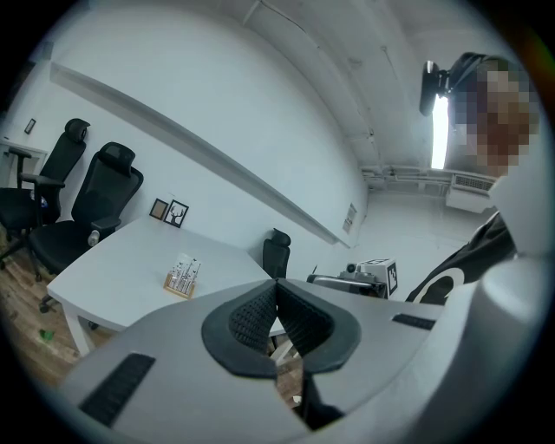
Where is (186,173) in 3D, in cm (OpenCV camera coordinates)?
(-74.5, -38.2, 92.2)

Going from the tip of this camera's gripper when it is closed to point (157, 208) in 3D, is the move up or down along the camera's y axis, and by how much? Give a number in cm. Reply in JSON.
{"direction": "up", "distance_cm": 14.5}

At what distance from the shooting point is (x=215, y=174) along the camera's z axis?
1.061m

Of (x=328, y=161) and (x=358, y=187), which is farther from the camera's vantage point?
(x=358, y=187)

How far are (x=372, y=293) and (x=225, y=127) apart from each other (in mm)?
1263

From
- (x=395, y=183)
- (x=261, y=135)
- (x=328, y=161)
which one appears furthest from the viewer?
(x=395, y=183)

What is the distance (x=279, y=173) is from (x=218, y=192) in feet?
1.990

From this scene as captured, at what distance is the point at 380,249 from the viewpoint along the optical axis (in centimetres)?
221.8

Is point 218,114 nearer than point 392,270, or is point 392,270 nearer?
point 392,270

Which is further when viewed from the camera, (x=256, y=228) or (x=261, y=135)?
(x=256, y=228)

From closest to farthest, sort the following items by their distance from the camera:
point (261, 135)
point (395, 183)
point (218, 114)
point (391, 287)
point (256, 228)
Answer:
point (391, 287), point (218, 114), point (261, 135), point (256, 228), point (395, 183)

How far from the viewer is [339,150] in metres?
1.825

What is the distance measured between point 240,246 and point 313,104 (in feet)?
6.617

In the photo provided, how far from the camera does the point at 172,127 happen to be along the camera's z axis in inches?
29.30

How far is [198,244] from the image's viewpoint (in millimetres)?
850

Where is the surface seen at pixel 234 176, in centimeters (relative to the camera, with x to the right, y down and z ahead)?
(-39.2, -40.9, 116.1)

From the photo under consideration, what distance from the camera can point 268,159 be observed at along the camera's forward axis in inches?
45.86

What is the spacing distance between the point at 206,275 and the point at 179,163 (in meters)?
0.910

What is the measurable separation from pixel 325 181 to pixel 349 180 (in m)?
0.752

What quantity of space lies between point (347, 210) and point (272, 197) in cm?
155.4

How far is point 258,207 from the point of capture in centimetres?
136.8

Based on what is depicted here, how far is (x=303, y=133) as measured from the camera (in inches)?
53.73

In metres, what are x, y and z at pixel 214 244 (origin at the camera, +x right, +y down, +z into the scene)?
(-0.526, 0.212, 1.043)

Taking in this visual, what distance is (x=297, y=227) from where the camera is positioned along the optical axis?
175.3 cm

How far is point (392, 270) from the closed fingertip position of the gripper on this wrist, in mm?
212

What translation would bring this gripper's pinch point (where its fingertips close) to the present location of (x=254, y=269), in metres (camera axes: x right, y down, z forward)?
(-0.177, 0.324, 0.850)

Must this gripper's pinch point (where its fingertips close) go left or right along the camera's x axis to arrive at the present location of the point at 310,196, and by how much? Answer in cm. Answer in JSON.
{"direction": "right", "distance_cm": 41.7}
